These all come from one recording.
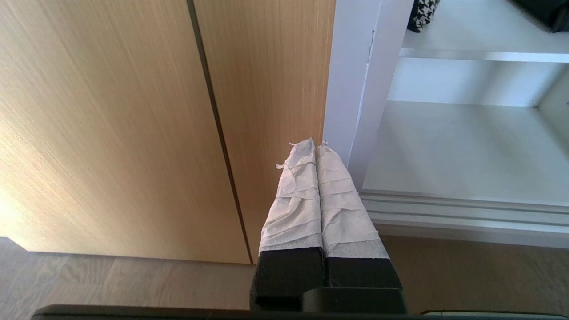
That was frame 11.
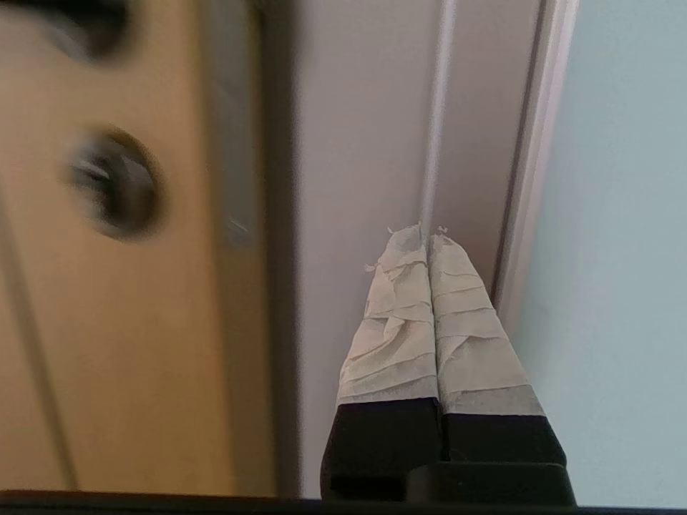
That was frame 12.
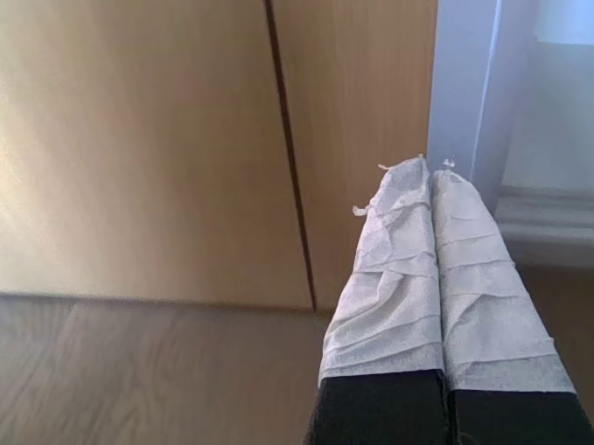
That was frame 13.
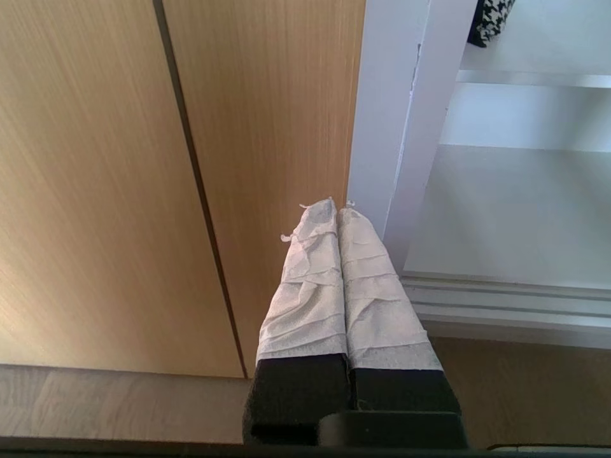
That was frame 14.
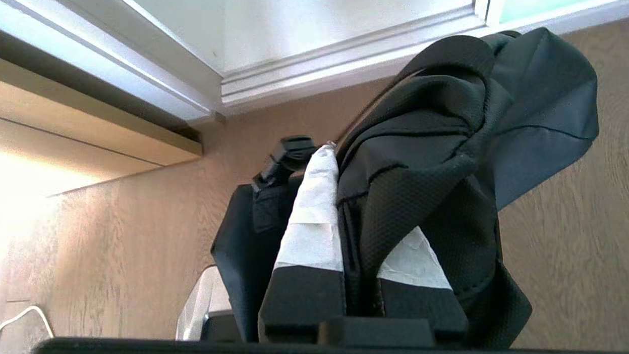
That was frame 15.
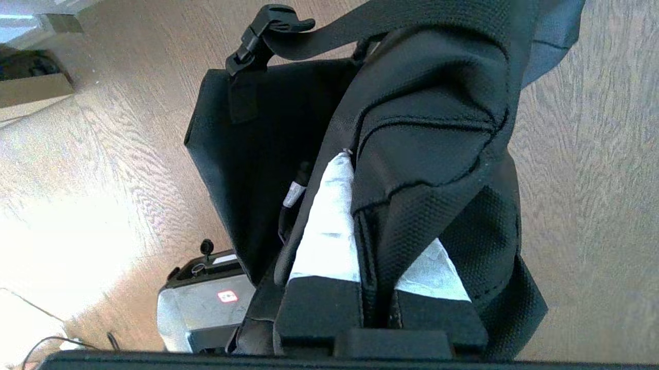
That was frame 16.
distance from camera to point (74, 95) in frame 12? Point (74, 95) in frame 12 appears at a camera distance of 26.5 centimetres.
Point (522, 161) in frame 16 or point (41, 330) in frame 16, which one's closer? For point (41, 330) in frame 16 versus point (522, 161) in frame 16, closer to the camera is point (522, 161) in frame 16.
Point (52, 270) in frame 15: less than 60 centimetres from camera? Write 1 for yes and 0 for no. 0
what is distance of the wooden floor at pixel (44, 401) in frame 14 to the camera The camera sees the wooden floor at pixel (44, 401) in frame 14 at a depth of 76.0 centimetres.
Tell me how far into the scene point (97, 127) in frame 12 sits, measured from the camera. Point (97, 127) in frame 12 lies at roughly 26.7 centimetres from the camera.
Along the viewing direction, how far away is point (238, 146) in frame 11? Along the camera's viewing axis, point (238, 146) in frame 11 is 46.2 centimetres out.
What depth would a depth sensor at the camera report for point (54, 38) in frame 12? The depth of point (54, 38) in frame 12 is 25.8 centimetres.
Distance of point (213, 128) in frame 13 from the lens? Point (213, 128) in frame 13 appears at a camera distance of 64.9 centimetres.
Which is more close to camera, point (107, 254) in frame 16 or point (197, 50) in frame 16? Measured from the camera, the closer of point (107, 254) in frame 16 and point (197, 50) in frame 16 is point (197, 50) in frame 16.
